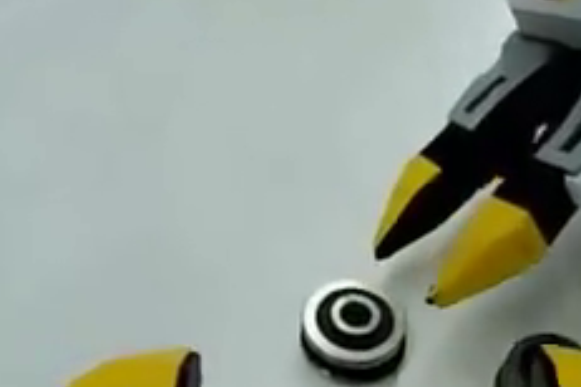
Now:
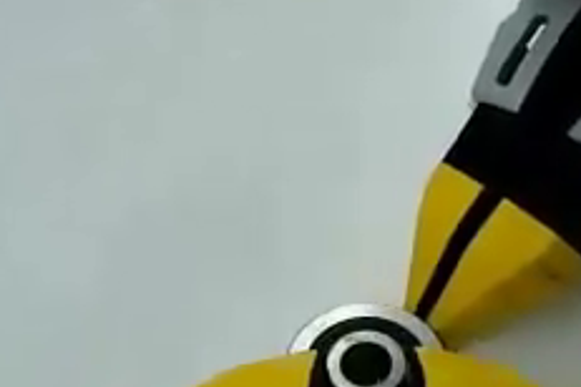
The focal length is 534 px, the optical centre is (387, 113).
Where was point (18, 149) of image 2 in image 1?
[88, 136]
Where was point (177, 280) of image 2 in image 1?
[219, 249]
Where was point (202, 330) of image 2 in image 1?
[236, 283]
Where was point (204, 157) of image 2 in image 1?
[243, 169]
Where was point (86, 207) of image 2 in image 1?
[149, 189]
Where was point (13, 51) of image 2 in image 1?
[76, 54]
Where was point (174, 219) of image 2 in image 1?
[219, 209]
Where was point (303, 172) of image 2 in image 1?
[315, 191]
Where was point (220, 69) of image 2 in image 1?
[256, 105]
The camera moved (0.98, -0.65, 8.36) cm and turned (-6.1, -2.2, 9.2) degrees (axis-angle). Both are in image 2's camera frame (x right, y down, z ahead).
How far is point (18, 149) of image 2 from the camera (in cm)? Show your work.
Same point in image 1: (88, 136)
Lens distortion: too large to triangulate
Estimated depth ~ 21.3 cm
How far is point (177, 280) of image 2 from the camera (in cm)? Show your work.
Same point in image 1: (219, 249)
Lens distortion: too large to triangulate
Estimated depth ~ 16.3 cm
